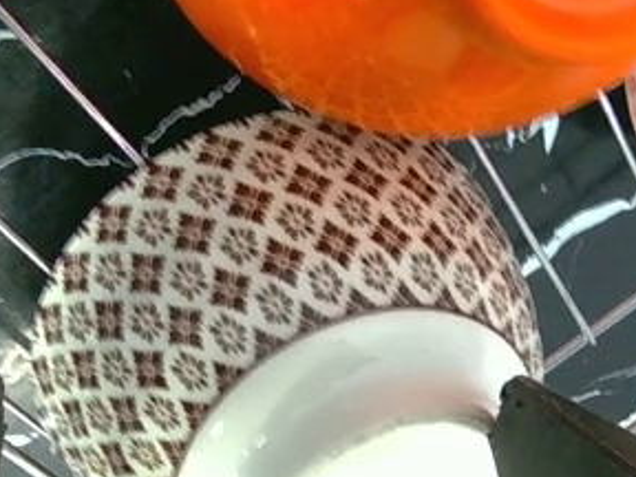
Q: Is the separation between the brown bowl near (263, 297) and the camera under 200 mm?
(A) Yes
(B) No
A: (A)
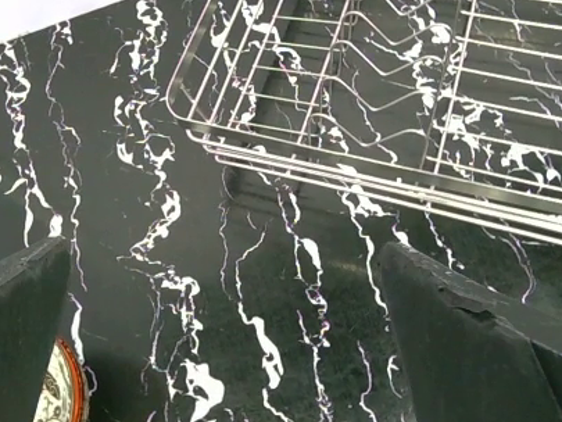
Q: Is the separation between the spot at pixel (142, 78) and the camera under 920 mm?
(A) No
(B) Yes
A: (B)
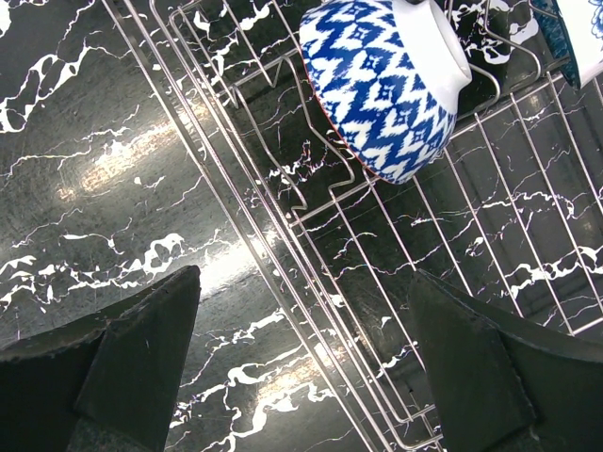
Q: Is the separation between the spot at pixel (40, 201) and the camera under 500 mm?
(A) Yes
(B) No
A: (A)
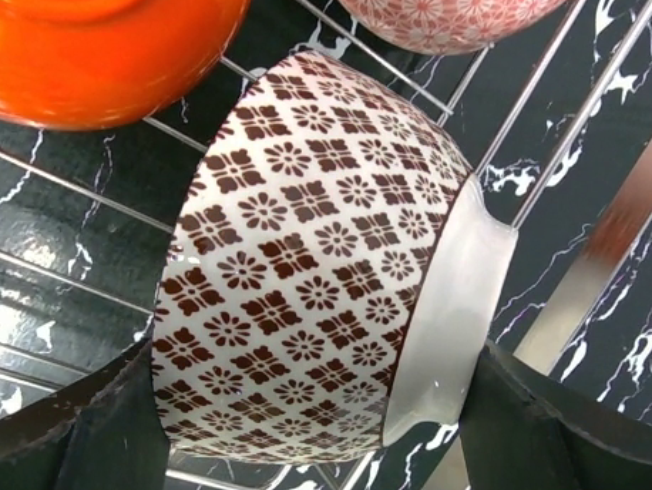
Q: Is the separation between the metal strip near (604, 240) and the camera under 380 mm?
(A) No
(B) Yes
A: (B)
